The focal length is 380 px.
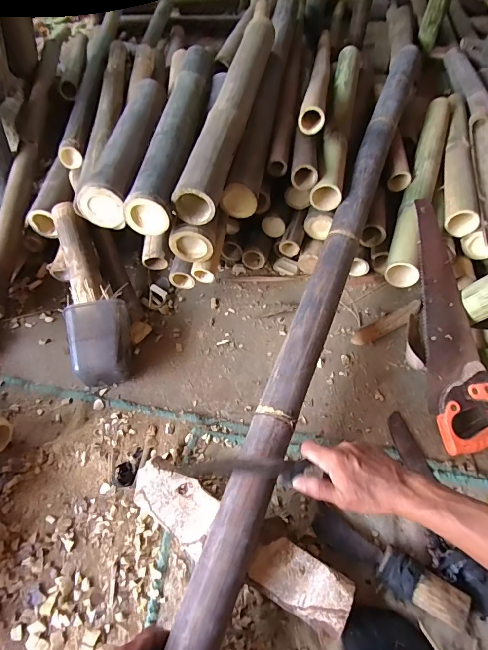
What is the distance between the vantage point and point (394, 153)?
903mm

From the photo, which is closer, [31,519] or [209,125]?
[31,519]

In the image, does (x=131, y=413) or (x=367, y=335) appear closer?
(x=131, y=413)

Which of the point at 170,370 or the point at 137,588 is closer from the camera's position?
the point at 137,588

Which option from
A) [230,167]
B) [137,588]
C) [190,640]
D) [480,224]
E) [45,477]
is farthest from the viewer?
[480,224]

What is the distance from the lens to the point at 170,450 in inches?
24.74

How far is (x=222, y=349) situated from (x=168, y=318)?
136 mm

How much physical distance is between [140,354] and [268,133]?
1.743 feet

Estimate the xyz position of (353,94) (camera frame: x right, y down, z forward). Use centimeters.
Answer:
(28.0, -59.0, 98.6)

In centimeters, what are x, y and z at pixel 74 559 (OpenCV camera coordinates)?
(-24.3, 33.7, 53.4)

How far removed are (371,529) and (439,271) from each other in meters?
0.483

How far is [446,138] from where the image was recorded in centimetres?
99.5

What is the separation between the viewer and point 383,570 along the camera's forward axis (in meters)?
0.519

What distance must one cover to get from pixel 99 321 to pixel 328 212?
1.658ft

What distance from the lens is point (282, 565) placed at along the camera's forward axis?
502 millimetres

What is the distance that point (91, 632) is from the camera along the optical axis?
48.8 cm

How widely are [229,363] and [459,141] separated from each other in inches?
31.55

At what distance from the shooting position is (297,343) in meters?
0.607

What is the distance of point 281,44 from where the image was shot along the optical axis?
1024mm

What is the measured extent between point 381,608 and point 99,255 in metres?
0.781

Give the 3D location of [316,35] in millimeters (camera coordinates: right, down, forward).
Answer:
(264, -1066, 1420)

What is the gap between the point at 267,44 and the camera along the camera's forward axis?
3.072 feet

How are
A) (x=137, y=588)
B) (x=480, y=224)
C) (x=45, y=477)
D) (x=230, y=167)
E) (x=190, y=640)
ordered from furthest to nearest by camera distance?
1. (x=480, y=224)
2. (x=230, y=167)
3. (x=45, y=477)
4. (x=137, y=588)
5. (x=190, y=640)
